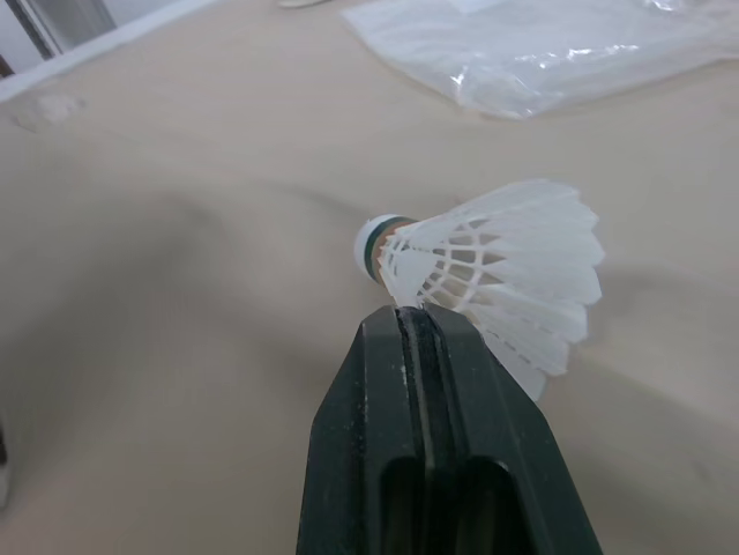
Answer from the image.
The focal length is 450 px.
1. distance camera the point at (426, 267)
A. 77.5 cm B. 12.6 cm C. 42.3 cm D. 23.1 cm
B. 12.6 cm
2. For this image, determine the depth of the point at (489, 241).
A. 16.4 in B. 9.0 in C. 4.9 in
C. 4.9 in
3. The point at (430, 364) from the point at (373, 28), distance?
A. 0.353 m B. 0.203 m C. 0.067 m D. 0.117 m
A. 0.353 m
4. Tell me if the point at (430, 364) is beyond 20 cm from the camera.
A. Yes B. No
B. No
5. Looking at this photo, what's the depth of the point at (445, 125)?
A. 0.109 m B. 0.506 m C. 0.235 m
C. 0.235 m
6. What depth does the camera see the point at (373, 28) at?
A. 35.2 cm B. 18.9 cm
A. 35.2 cm
